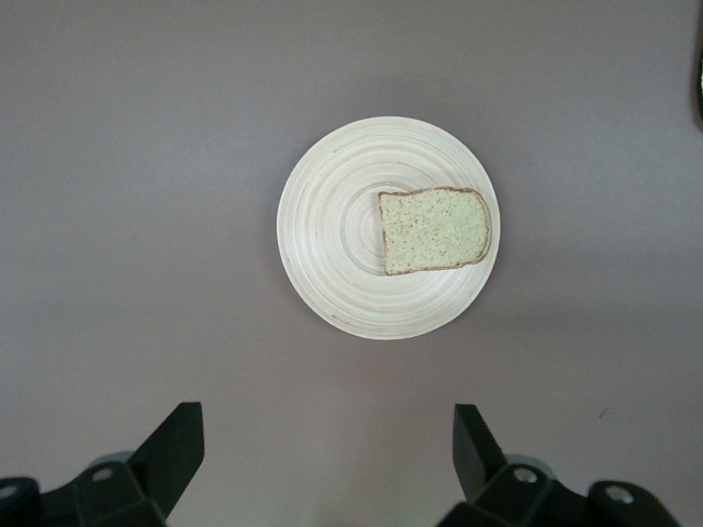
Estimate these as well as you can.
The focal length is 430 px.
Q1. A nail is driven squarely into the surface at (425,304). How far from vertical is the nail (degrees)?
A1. 17 deg.

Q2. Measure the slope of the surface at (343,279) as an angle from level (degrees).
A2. 17 deg.

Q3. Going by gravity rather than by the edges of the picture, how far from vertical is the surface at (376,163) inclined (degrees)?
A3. 73 deg.

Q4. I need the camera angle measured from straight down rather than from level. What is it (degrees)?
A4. 9 deg.

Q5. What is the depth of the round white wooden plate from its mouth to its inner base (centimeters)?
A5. 3.3 centimeters.

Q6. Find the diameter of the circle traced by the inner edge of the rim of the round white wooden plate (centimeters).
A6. 28.5 centimeters.

